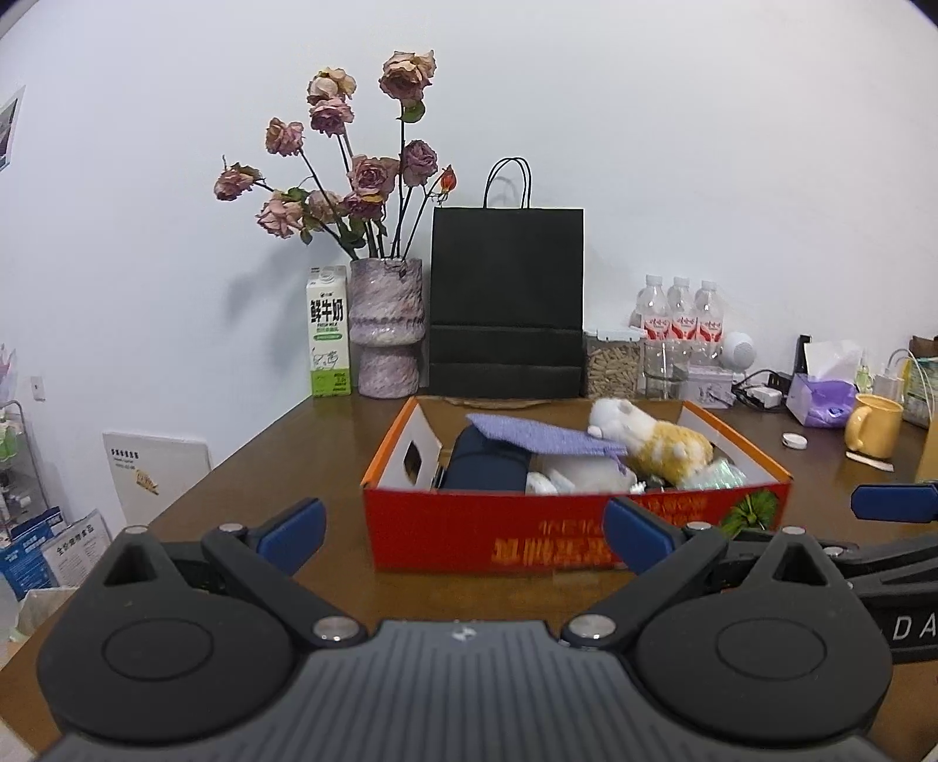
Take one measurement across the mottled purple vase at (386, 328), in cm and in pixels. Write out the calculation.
Actual span ≈ 13.1 cm
Edges: (349, 328), (425, 328)
Apparent span = 425 − 349 = 76 px
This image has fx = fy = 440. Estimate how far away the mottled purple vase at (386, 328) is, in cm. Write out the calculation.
Distance from the camera = focal length × actual span / apparent span = 440 × 13.1 / 76 = 75.8 cm
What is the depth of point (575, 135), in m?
0.716
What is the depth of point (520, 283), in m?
0.697
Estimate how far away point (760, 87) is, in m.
0.634
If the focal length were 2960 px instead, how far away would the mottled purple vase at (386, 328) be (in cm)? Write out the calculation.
Distance from the camera = focal length × actual span / apparent span = 2960 × 13.1 / 76 = 510.2 cm
